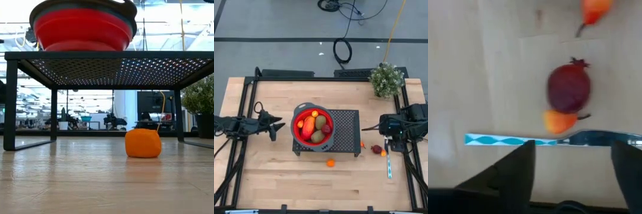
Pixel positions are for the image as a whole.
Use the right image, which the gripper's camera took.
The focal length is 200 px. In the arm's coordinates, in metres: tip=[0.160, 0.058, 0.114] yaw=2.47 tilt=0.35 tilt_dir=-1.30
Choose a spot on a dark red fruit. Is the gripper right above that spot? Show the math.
Dark red fruit: at (569, 88)
Where the gripper would land: (593, 114)
Offset right in the picture ≈ -0.019 m
Offset up in the picture ≈ 0.028 m
Picture right, in the arm's axes = (cos(yaw), sin(yaw)) = (cos(2.47), sin(2.47)) = (-0.783, 0.622)
Picture up, in the arm's axes = (-sin(yaw), cos(yaw)) = (-0.622, -0.783)
Move = offset right × picture right + offset up × picture up = -0.019 × (-0.783, 0.622) + 0.028 × (-0.622, -0.783) = (-0.003, -0.034) m
Target = tip + move = (0.160, 0.058) + (-0.003, -0.034) = (0.157, 0.024) m
Distance to move = √((-0.003)² + (-0.034)²) = 0.034 m
Lined up (within 0.02 m)? 0.034 ≥ 0.02, so no
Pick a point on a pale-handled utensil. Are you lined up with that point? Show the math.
Pale-handled utensil: at (558, 140)
Where the gripper would land: (593, 114)
Offset right in the picture ≈ -0.039 m
Offset up in the picture ≈ -0.033 m
Picture right, in the arm's axes = (cos(yaw), sin(yaw)) = (cos(2.47), sin(2.47)) = (-0.783, 0.622)
Picture up, in the arm's axes = (-sin(yaw), cos(yaw)) = (-0.622, -0.783)
Move = offset right × picture right + offset up × picture up = -0.039 × (-0.783, 0.622) + (-0.033) × (-0.622, -0.783) = (0.051, 0.002) m
Target = tip + move = (0.160, 0.058) + (0.051, 0.002) = (0.211, 0.060) m
Distance to move = √(0.051² + 0.002²) = 0.051 m
Lined up (within 0.02 m)? 0.051 ≥ 0.02, so no
